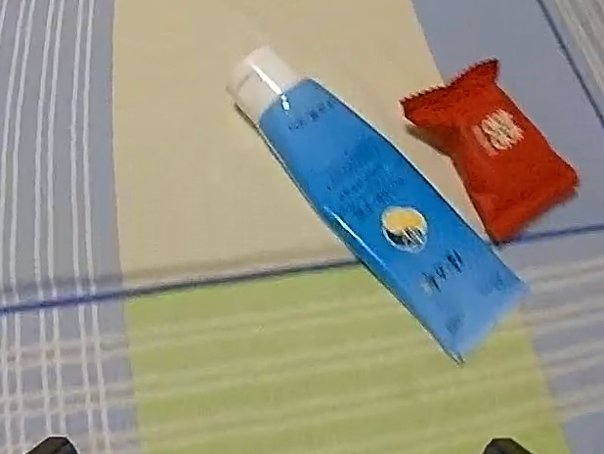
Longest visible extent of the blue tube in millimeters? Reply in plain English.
It's about 141 mm long.

